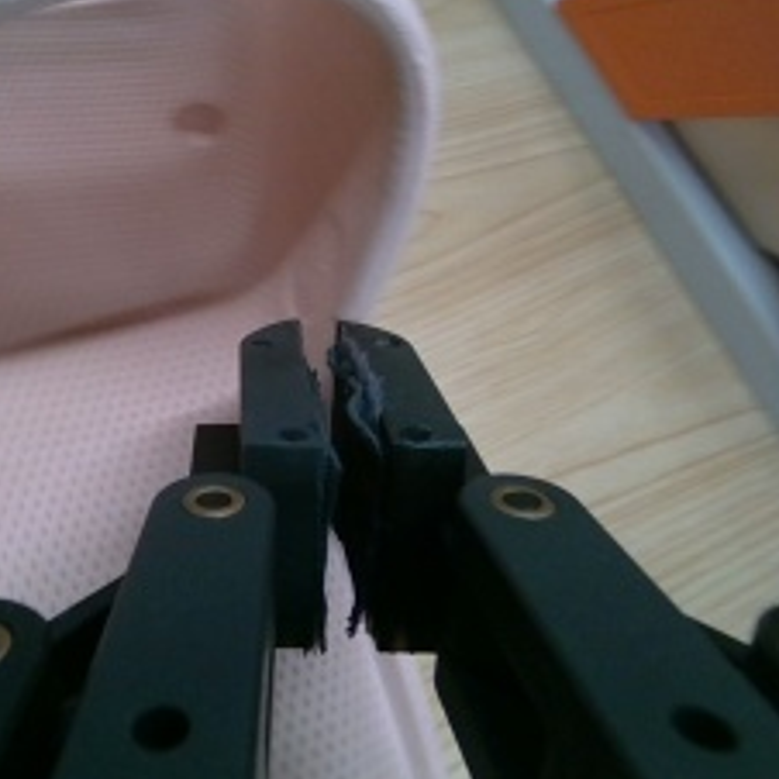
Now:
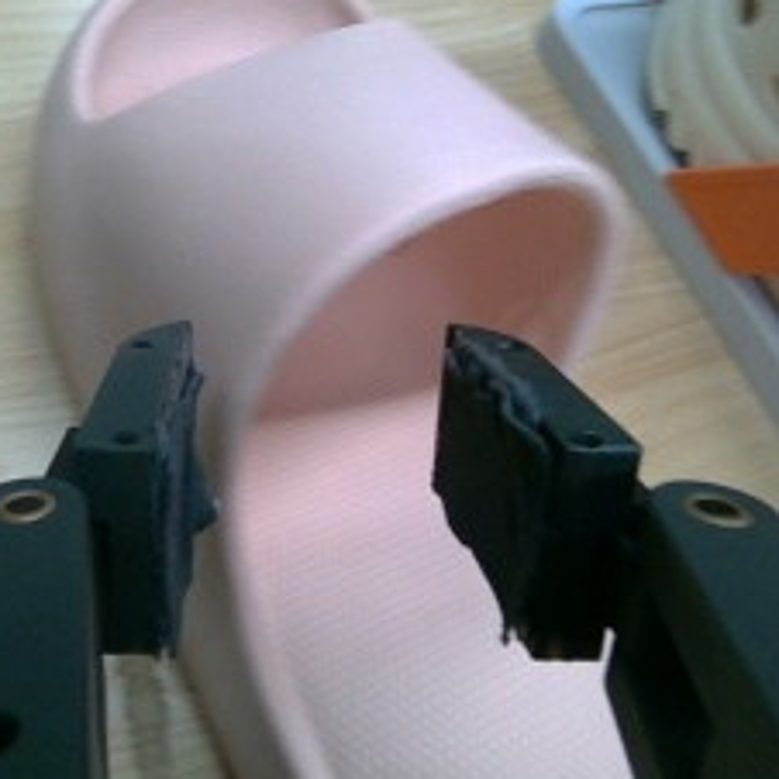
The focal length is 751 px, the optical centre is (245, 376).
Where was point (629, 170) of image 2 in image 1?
[512, 0]
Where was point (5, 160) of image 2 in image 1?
out of view
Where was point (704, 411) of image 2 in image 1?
[610, 293]
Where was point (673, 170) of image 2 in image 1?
out of view
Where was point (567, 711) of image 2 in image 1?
hidden
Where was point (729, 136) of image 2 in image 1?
out of view
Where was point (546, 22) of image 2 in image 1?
out of view
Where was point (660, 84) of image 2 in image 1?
out of view
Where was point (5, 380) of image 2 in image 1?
out of view
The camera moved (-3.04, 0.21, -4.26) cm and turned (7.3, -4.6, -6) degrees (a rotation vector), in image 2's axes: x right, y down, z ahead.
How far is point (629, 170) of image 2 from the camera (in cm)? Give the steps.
In image 1: (512, 0)
Lens distortion: small
Without the rotation = (512, 0) rotated by (-7.3, 4.6, 6) degrees = (599, 134)
Parallax in y = 134 − 170 = -36 px
Pixels from centre = 134 − 376 = -242 px
Depth = (focal length × move down − pixels from centre × move ahead) ÷ parallax = (751 × 0.21 − (-242) × (-4.26)) ÷ (-36) = (157.71 − 1030.92) ÷ (-36) = -873.21 ÷ (-36) = 24.3 cm
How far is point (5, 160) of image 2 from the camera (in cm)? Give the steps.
In image 1: out of view, so can't triangulate
Depth by eye ≈ 20.0 cm
